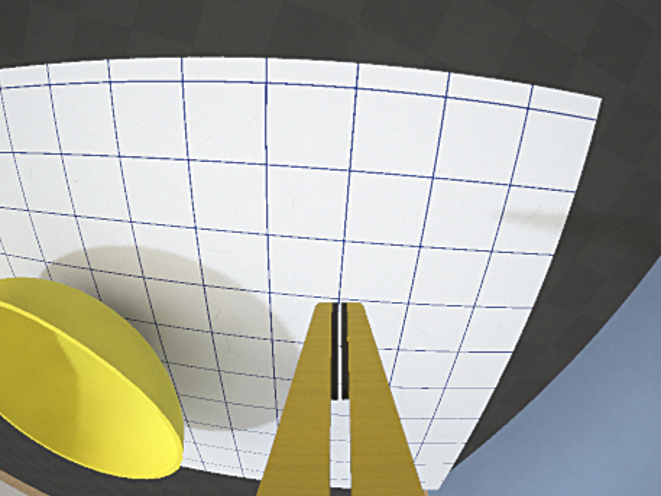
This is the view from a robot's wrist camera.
[request] How distant is the bowl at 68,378 from the gripper fingertips?
[reply] The gap is 22.9 cm.
[request] distance gripper fingertips→the spot at 440,210?
[reply] Close to 7.2 cm.
[request] how much further forward from the fingertips to the spot at 512,294
[reply] Approx. 5.6 cm.
